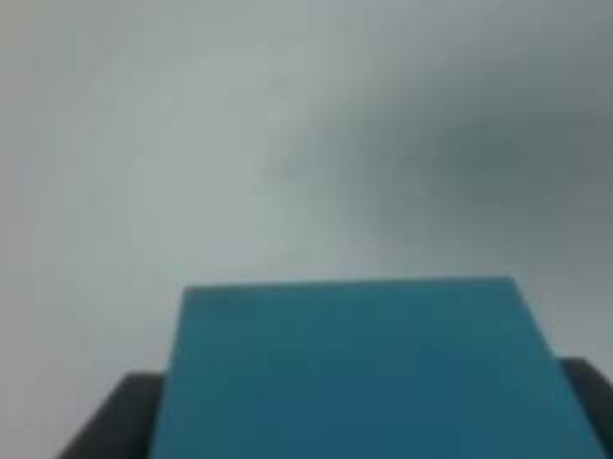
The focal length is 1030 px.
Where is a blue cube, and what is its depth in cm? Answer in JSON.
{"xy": [349, 424], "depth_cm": 9.9}
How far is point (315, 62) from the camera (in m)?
0.23
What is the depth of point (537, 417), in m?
0.10
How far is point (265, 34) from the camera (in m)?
0.23
